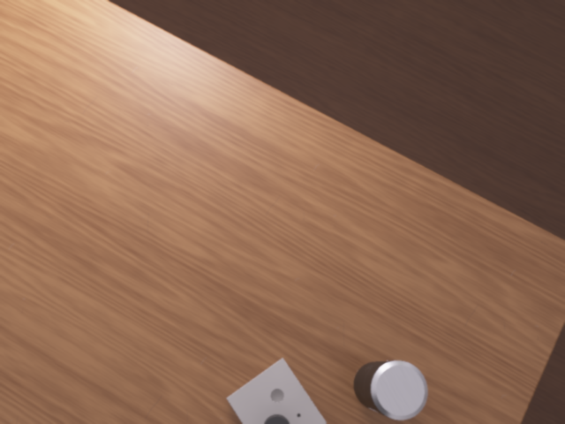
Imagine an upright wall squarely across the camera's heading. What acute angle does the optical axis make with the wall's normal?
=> 75 degrees.
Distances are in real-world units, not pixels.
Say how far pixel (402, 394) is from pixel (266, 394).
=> 174 millimeters.
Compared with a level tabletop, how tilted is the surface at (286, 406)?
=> 0 degrees.
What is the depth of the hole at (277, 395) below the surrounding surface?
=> 5 millimeters.
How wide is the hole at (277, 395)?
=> 15 millimeters.
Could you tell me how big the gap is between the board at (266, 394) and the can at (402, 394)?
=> 44 millimeters.
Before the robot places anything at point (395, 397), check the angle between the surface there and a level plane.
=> 0 degrees.
